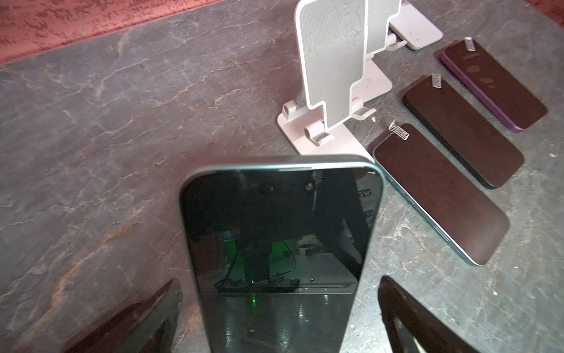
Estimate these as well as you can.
* **lens-to-phone at pixel (275,244) distance (inches):** 2.9
* **depth of pixel (132,56) (inches):** 10.2
* **lens-to-pixel (502,328) distance (inches):** 7.0
* **deeper of pixel (510,106) and pixel (260,188):** pixel (510,106)
* **pixel (336,98) camera depth (inches):** 6.9
* **viewer distance to pixel (46,247) (inches):** 6.8
